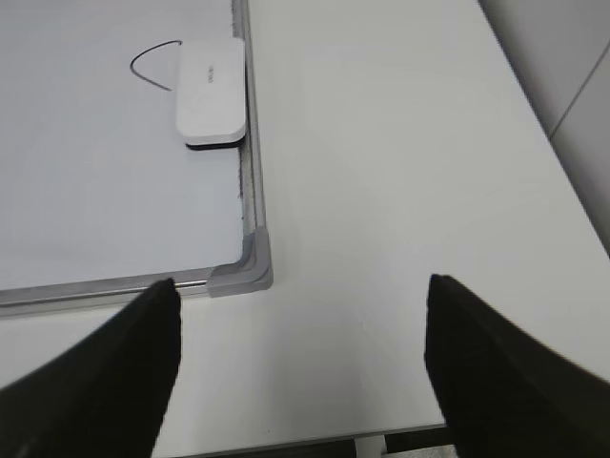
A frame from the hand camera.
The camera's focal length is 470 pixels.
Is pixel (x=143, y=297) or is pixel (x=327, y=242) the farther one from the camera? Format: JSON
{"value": "pixel (x=327, y=242)"}
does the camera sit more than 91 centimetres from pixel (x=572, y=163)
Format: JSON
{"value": false}
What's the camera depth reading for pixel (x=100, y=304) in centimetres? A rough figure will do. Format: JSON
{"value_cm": 34}
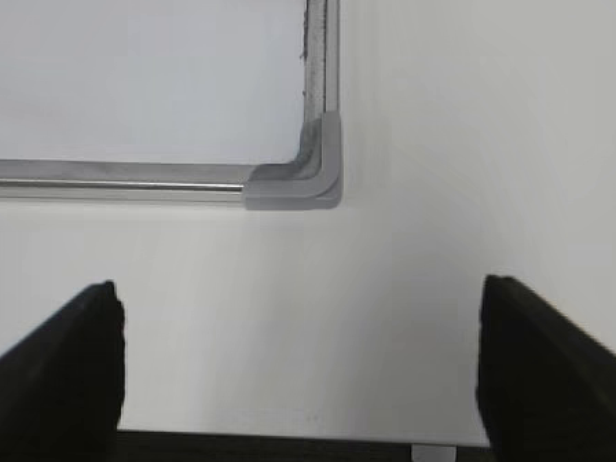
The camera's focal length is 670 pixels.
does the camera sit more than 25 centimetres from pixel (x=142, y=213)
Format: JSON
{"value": true}
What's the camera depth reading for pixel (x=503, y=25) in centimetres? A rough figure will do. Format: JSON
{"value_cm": 37}
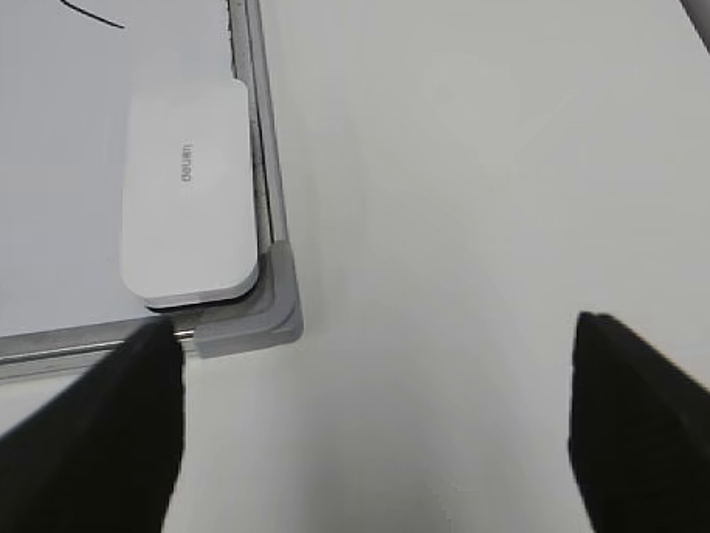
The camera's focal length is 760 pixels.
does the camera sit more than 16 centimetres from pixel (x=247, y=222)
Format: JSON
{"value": true}
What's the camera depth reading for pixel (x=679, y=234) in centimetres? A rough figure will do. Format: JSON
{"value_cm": 39}
